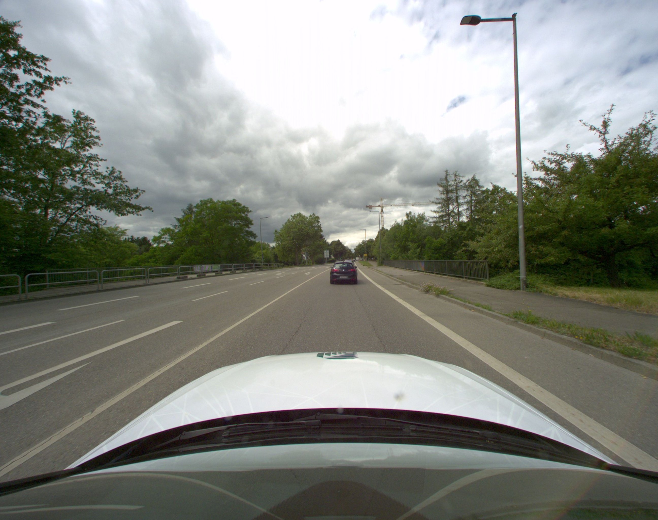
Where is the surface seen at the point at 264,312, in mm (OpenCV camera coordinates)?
(-2042, 1572, 7233)

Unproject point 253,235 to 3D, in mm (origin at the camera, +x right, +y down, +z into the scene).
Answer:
(-14068, -3997, 43460)

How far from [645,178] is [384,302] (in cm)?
991

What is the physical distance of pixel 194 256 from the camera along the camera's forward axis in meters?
33.1

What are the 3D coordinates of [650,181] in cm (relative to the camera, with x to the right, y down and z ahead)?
(1141, -273, 886)

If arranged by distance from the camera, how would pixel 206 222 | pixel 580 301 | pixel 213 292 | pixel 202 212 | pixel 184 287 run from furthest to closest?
pixel 206 222, pixel 202 212, pixel 184 287, pixel 213 292, pixel 580 301

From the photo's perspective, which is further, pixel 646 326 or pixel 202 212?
pixel 202 212

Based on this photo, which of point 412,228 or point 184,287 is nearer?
point 184,287

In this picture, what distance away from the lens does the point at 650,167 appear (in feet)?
27.0

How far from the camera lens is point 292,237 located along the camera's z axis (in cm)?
6182

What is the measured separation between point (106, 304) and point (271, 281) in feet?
31.3

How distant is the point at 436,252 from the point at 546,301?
28.0 m

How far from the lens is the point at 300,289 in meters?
12.6

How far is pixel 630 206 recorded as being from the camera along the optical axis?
8.74 metres

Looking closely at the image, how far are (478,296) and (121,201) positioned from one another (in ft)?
87.9

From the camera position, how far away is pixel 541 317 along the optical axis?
531 centimetres

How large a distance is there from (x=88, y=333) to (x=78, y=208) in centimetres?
2278

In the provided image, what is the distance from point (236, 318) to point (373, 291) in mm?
6765

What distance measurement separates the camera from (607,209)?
28.7 ft

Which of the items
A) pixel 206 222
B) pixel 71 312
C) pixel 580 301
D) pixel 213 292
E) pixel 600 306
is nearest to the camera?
pixel 600 306

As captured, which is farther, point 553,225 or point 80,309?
point 553,225

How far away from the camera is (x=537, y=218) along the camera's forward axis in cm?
1050

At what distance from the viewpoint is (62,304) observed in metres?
9.13
